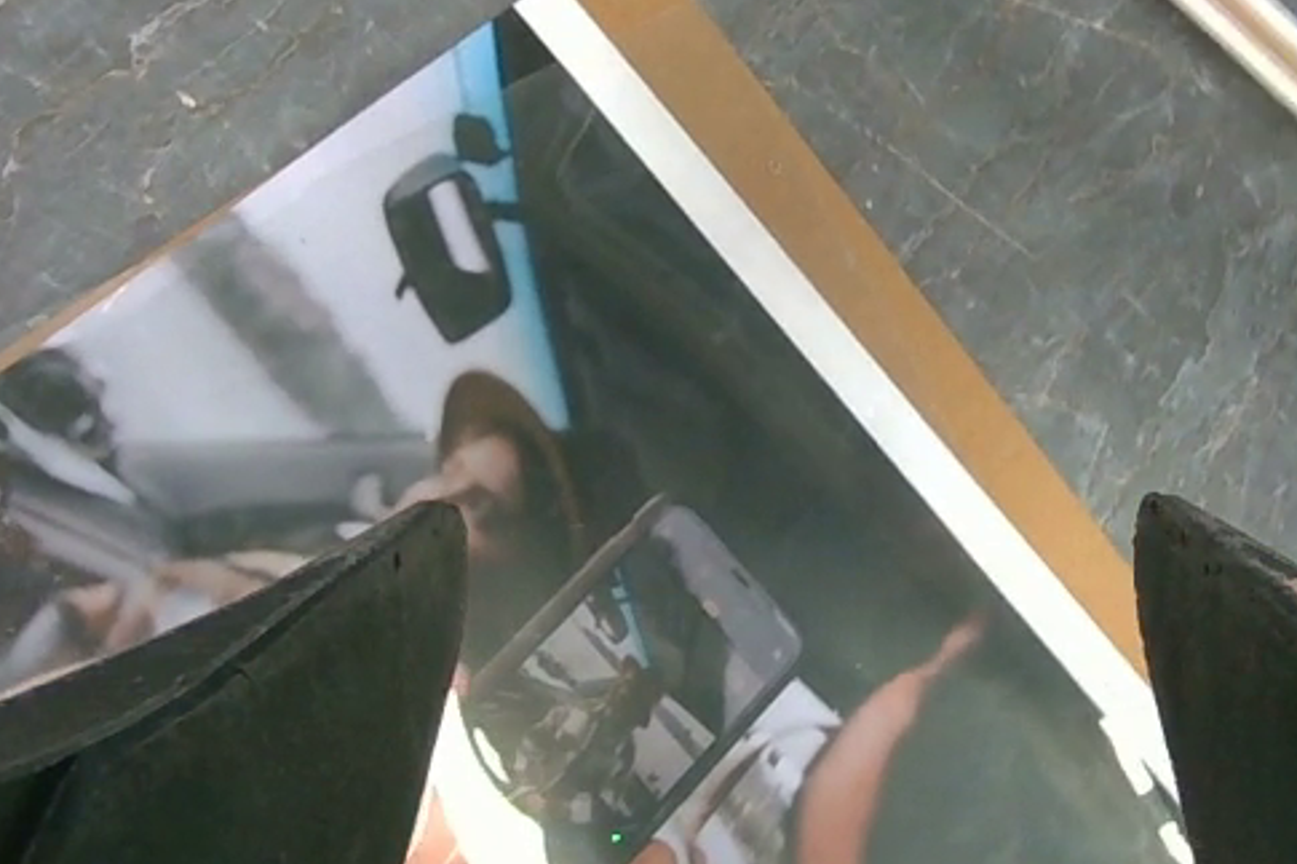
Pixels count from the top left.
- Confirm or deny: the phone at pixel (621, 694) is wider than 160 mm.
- No
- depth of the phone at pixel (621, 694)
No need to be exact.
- It's roughly 350 mm from the lens.
